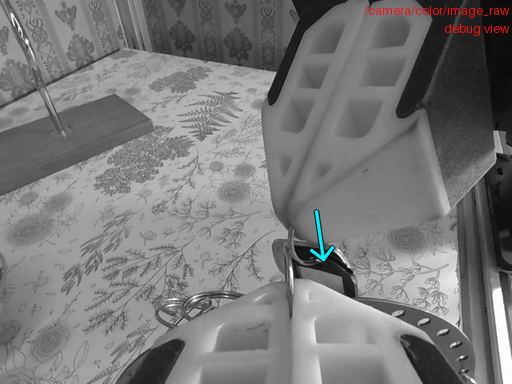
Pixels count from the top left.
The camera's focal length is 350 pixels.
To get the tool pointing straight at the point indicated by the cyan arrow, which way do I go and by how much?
right 0.4 inches, up 0.2 inches
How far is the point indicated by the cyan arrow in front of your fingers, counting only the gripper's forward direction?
0.4 inches
